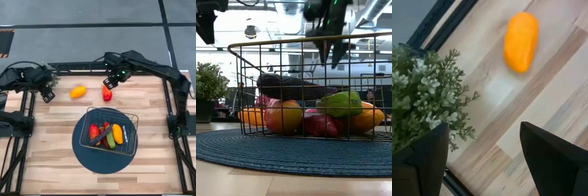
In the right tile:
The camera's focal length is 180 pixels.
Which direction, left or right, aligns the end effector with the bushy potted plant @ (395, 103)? Left.
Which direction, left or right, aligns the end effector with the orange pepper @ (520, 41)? Right.
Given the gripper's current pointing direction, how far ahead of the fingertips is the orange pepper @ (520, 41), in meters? 0.225 meters.
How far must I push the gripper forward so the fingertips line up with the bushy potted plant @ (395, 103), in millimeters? 72 millimeters.
